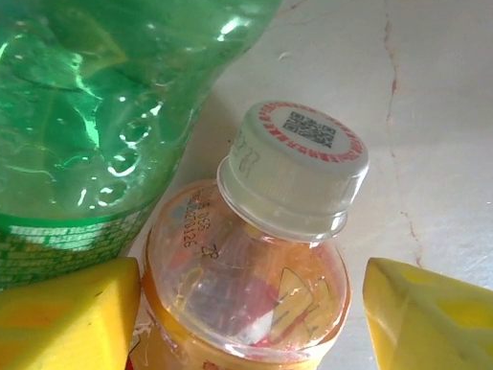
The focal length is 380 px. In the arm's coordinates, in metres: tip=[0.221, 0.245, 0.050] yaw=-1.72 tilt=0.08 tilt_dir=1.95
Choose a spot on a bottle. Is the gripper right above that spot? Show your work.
Bottle: at (246, 285)
Going straight down, the gripper lands at: (251, 275)
Error right in the picture ≈ -0.001 m
Error up in the picture ≈ 0.006 m (as if seen from straight overhead; perspective puts the point's pixel below the landing spot)
Picture right, in the arm's axes = (cos(yaw), sin(yaw)) = (cos(-1.72), sin(-1.72)) = (-0.149, -0.989)
Picture up, in the arm's axes = (-sin(yaw), cos(yaw)) = (0.989, -0.149)
Move = error right × picture right + error up × picture up = -0.001 × (-0.149, -0.989) + 0.006 × (0.989, -0.149) = (0.006, 0.000) m
Goal = tip + move = (0.221, 0.245) + (0.006, 0.000) = (0.227, 0.245) m
Length of the move = √(0.006² + 0.000²) = 0.006 m
Lined up (within 0.02 m)? 0.006 < 0.02, so yes
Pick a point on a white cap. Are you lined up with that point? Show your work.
White cap: at (291, 174)
Going straight down, the gripper lands at: (251, 275)
Error right in the picture ≈ 0.007 m
Error up in the picture ≈ 0.031 m
Picture right, in the arm's axes = (cos(yaw), sin(yaw)) = (cos(-1.72), sin(-1.72)) = (-0.149, -0.989)
Picture up, in the arm's axes = (-sin(yaw), cos(yaw)) = (0.989, -0.149)
Move = error right × picture right + error up × picture up = 0.007 × (-0.149, -0.989) + 0.031 × (0.989, -0.149) = (0.030, -0.012) m
Goal = tip + move = (0.221, 0.245) + (0.030, -0.012) = (0.251, 0.233) m
Length of the move = √(0.030² + (-0.012)²) = 0.032 m
Lined up (within 0.02 m)? 0.032 ≥ 0.02, so no
